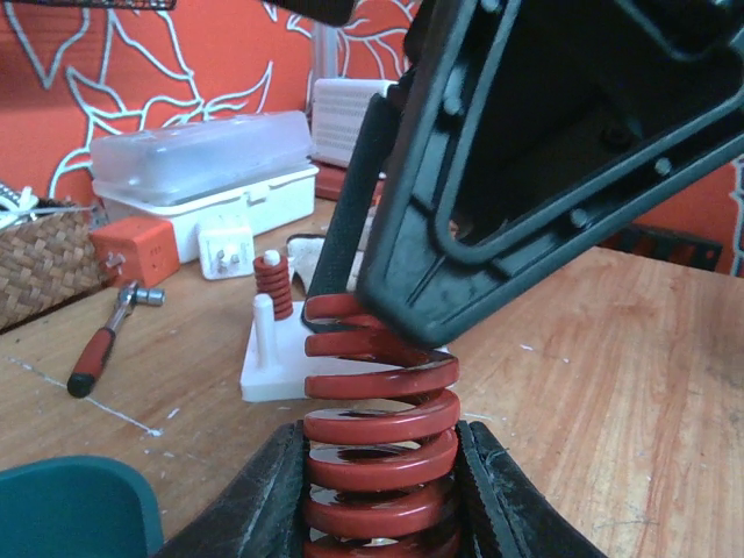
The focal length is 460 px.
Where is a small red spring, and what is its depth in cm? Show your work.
Pixel: (272, 285)
Edges: (271, 250), (276, 318)
Size in pixels = sqrt((276 - 271)**2 + (318 - 250)**2) = 68 px
Real size ~ 6.0 cm
Distance = focal length * real size / size in pixels = 460 * 6.0 / 68 = 40.6 cm
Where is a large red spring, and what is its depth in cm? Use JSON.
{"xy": [378, 430], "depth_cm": 7.0}
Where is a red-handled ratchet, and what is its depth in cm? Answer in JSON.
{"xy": [99, 349], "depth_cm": 35.1}
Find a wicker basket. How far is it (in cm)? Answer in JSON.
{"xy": [41, 262], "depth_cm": 39.9}
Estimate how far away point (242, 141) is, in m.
0.56
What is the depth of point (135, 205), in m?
0.50
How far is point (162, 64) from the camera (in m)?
0.63
